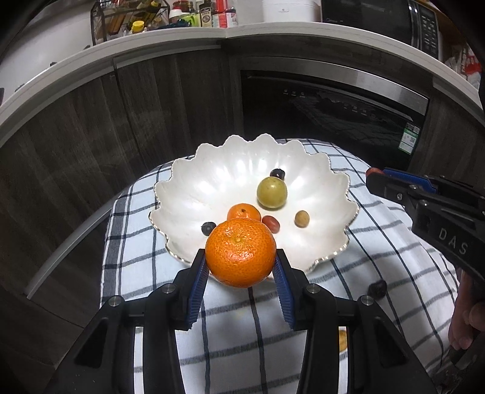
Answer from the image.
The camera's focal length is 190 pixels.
> camera frame is x right, y down, z forward. where is the mandarin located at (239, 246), in m?
(0.000, 0.022, 0.099)
> Relative to the camera, where is the blueberry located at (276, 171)? Axes are x right, y down, z forward; units are m.
(0.065, -0.061, 0.321)
